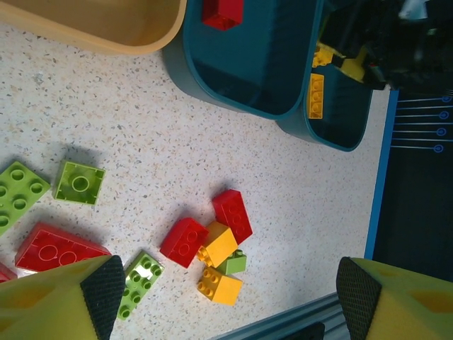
How much jaw opening does the yellow-orange lego at column 221, row 288 require?
a. 32 mm
b. 19 mm
c. 86 mm
d. 52 mm
Answer:
a.
More than 20 mm wide: is that true of the red lego at column 181, row 244?
a. Yes
b. No
Answer:
a.
Quick question, how long is the yellow-orange lego at column 221, row 288?
a. 71 mm
b. 50 mm
Answer:
b.
In three-dimensional space, how far apart are the green lego at column 23, row 188 and the yellow-orange lego at column 221, row 288?
a. 227 mm
b. 132 mm
Answer:
a.
